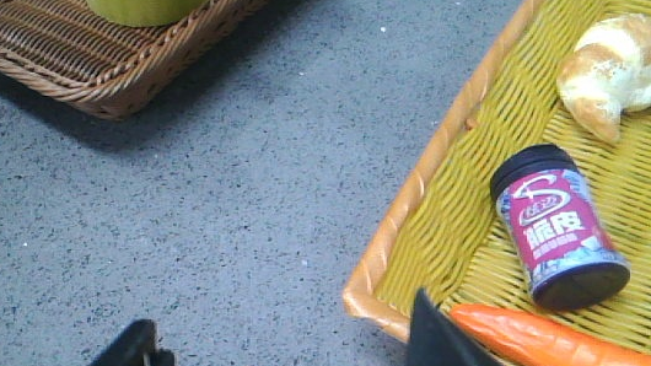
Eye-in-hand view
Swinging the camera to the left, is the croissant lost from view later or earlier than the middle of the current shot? Earlier
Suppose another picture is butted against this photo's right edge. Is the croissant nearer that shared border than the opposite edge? Yes
